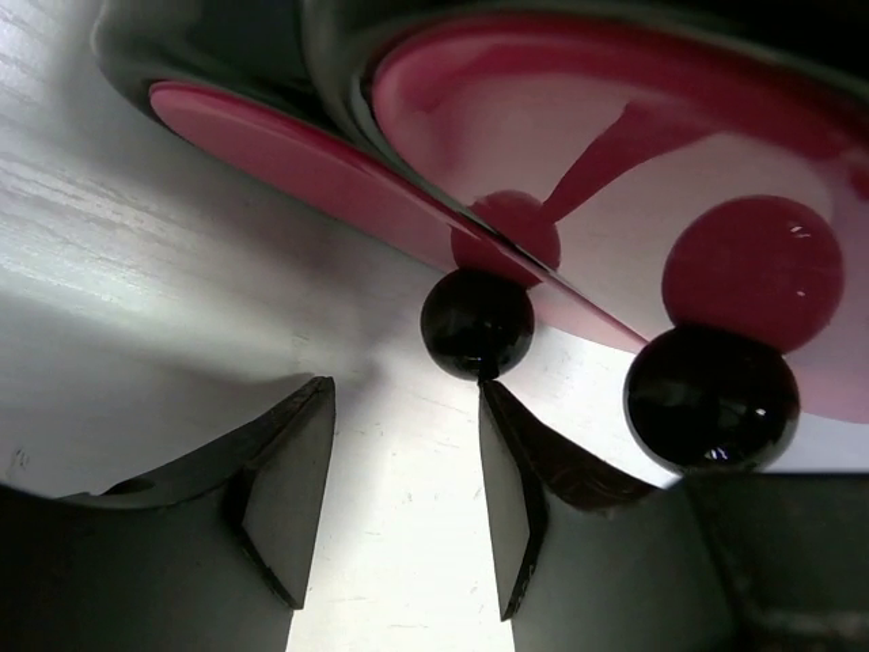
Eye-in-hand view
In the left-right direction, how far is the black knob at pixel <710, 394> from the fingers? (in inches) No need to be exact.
2 in right.
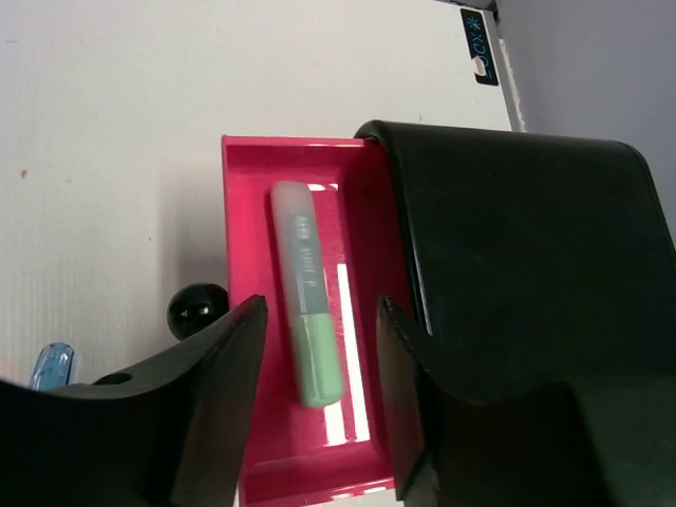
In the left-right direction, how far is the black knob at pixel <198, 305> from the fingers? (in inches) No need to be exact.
2 in left.
